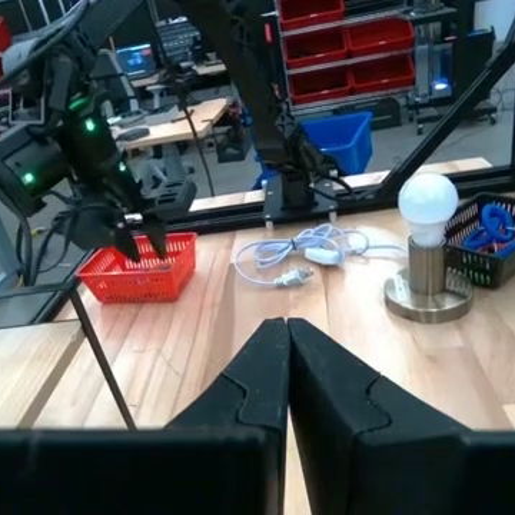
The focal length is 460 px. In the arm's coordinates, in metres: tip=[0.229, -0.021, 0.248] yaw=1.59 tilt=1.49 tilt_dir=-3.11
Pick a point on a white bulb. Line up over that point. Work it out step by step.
White bulb: at (428, 202)
Spot straight below the gripper: below the picture
Gap right in the picture ≈ 0.156 m
Gap up in the picture ≈ 0.363 m
Picture right, in the arm's axes = (cos(yaw), sin(yaw)) = (cos(1.59), sin(1.59)) = (-0.019, 1.000)
Picture up, in the arm's axes = (-sin(yaw), cos(yaw)) = (-1.000, -0.019)
Move = gap right * picture right + gap up * picture up = 0.156 * (-0.019, 1.000) + 0.363 * (-1.000, -0.019) = (-0.366, 0.149) m
New position = tip + move = (0.229, -0.021) + (-0.366, 0.149) = (-0.137, 0.128) m
Length of the move = sqrt((-0.366)^2 + 0.149^2) = 0.395 m
Lined up before moving (within 0.02 m)? 0.395 >= 0.02, so no
